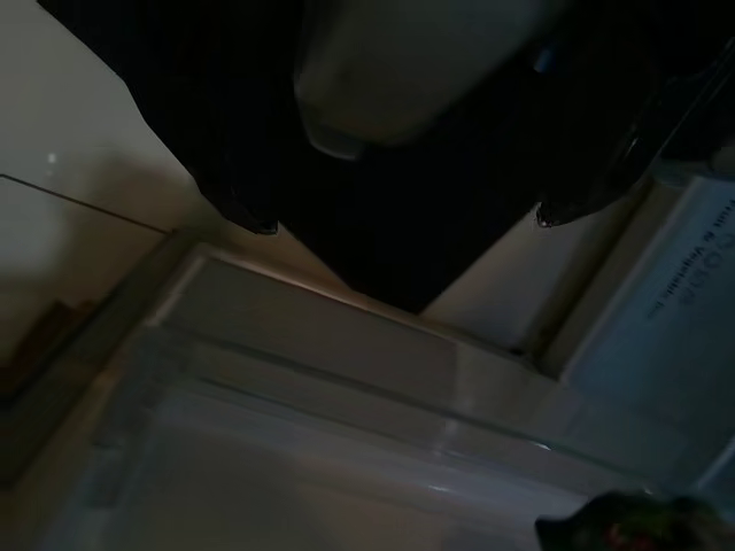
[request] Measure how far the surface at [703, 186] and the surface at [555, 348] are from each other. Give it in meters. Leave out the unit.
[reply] 0.290
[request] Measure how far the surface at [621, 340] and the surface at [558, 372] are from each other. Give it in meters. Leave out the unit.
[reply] 0.102
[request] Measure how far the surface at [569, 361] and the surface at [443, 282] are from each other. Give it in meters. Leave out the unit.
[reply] 0.215
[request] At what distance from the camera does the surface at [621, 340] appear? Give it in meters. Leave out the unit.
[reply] 0.615
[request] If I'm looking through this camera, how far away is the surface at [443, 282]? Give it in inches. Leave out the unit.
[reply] 26.4
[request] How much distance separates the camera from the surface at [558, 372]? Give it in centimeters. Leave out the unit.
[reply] 67.8
